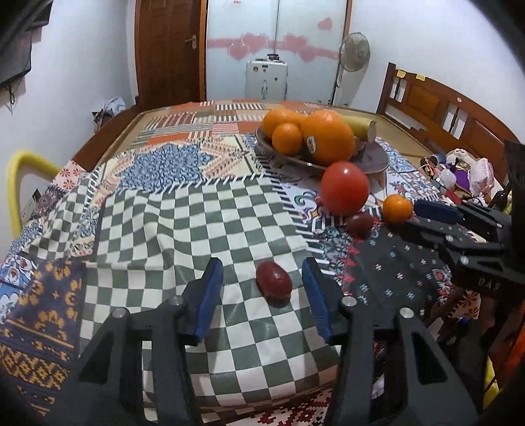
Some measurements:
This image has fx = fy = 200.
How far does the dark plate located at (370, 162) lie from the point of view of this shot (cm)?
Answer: About 24.8 cm
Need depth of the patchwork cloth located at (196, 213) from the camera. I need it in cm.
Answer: About 17.8 cm
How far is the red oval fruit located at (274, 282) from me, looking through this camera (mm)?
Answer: About 117 mm
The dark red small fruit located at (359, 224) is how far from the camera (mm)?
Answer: About 159 mm
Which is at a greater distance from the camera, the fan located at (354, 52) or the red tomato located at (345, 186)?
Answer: The fan
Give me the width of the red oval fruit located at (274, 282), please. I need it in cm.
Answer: About 2.0 cm
